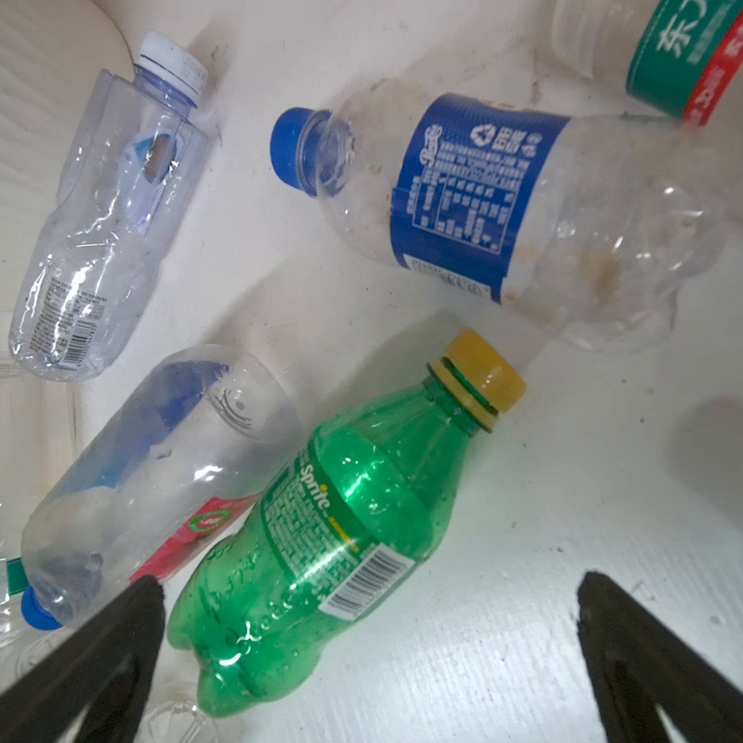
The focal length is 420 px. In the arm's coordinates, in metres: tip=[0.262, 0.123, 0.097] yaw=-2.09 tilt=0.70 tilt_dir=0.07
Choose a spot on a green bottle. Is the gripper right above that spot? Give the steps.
Green bottle: pixel (343, 514)
Going straight down, the gripper lands at: (434, 539)
Error right in the image: about -0.026 m
Error up in the image: about 0.008 m
Image right, in the arm's axes = (cos(yaw), sin(yaw)) = (cos(-2.09), sin(-2.09)) = (-0.496, -0.868)
Image up, in the arm's axes = (-sin(yaw), cos(yaw)) = (0.868, -0.496)
Move = error right * image right + error up * image up = -0.026 * (-0.496, -0.868) + 0.008 * (0.868, -0.496) = (0.020, 0.019) m
Goal = tip + move = (0.262, 0.123) + (0.020, 0.019) = (0.282, 0.142) m
Length of the move = sqrt(0.020^2 + 0.019^2) = 0.028 m
Lined up (within 0.02 m)? 0.028 >= 0.02, so no
